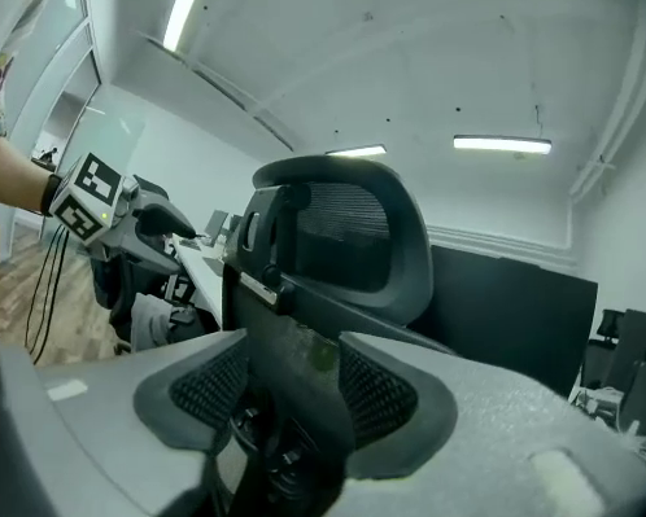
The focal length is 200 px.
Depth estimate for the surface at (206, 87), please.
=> 206.4 cm
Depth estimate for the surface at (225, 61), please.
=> 171.8 cm
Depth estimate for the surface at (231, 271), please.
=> 42.8 cm
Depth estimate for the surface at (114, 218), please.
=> 15.4 cm
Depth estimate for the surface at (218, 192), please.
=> 272.1 cm
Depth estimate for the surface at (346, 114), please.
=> 252.3 cm
